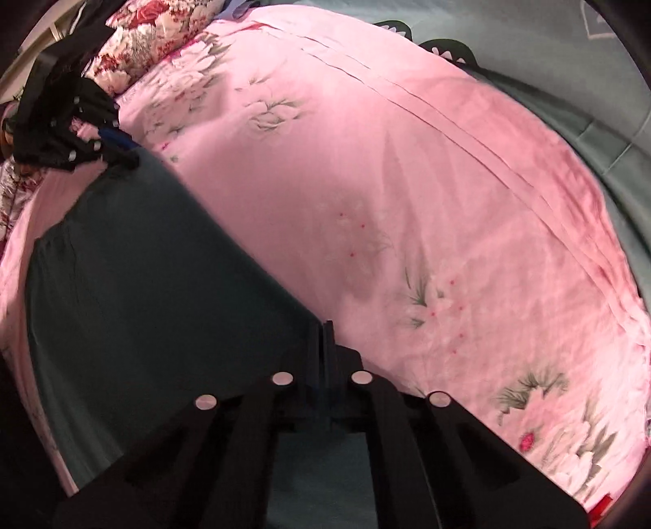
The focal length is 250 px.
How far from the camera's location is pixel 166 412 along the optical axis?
0.12 metres

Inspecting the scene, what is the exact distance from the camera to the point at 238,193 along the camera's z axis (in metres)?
0.17

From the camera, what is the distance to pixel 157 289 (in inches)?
5.79

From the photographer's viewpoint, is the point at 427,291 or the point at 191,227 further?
the point at 191,227

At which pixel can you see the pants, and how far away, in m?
[143,284], 0.148 m

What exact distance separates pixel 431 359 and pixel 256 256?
12.5 centimetres

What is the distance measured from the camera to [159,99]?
231 mm

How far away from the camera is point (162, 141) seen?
0.20 m

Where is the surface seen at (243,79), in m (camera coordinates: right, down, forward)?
(-0.090, -0.213, 0.217)

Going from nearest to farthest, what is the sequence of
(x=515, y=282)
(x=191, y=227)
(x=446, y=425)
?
(x=446, y=425)
(x=515, y=282)
(x=191, y=227)

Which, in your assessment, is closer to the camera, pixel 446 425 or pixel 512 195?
pixel 446 425

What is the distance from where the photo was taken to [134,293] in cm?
14.5

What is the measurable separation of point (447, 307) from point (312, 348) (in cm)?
9.1

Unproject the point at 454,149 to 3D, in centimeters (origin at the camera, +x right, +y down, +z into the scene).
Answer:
(10.7, -9.5, 16.7)

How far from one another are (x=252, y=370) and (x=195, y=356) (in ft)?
0.12

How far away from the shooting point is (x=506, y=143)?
15.7 cm

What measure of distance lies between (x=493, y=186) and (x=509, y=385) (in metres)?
0.15

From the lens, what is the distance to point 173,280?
0.492 ft

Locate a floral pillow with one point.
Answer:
[151,40]
